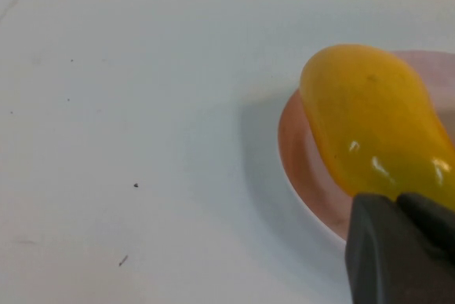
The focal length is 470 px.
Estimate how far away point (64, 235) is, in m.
0.258
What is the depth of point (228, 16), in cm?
42.2
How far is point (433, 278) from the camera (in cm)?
7.5
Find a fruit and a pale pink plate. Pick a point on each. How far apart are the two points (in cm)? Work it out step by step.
Fruit: at (384, 143), depth ~ 21.3 cm
Pale pink plate: at (324, 200), depth ~ 26.4 cm
Difference across the image ~ 3.6 cm
Depth difference = 26.4 - 21.3 = 5.1 cm
Distance = sqrt(difference across the image**2 + depth difference**2) = sqrt(3.6**2 + 5.1**2) = 6.2 cm
